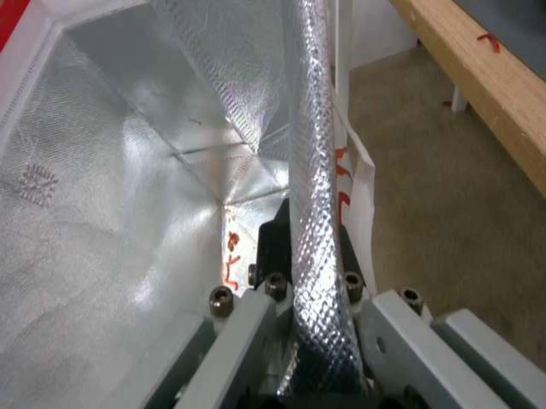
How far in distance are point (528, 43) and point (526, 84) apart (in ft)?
0.148

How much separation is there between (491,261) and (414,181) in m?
0.318

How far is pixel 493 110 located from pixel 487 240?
0.849 metres

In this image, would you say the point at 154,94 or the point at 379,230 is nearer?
the point at 154,94

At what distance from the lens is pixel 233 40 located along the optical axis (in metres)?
0.201

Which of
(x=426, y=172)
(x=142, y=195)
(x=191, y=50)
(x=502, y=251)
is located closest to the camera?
(x=191, y=50)

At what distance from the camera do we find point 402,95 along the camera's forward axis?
1.291m

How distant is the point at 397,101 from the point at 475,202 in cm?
50.4

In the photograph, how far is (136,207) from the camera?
0.263 meters

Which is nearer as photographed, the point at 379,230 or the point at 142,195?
the point at 142,195

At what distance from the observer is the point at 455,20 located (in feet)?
0.904

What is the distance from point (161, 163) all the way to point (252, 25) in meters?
0.146

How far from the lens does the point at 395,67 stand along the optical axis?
55.20 inches

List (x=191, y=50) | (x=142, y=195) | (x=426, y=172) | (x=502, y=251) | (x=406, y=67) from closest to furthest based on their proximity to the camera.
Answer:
1. (x=191, y=50)
2. (x=142, y=195)
3. (x=502, y=251)
4. (x=426, y=172)
5. (x=406, y=67)

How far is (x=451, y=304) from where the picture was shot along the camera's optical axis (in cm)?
81.1

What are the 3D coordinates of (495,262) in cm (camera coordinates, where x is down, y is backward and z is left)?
(12.8, -84.1, -68.2)

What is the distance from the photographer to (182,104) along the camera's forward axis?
0.245 meters

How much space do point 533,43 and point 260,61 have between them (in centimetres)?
23.2

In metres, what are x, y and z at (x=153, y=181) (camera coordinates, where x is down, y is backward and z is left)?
(-0.019, -0.277, 0.122)

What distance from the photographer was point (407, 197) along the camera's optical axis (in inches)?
40.41

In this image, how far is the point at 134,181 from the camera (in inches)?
10.28

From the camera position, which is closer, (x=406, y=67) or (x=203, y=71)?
(x=203, y=71)

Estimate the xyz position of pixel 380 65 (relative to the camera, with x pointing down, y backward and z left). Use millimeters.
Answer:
(-556, -1438, -561)
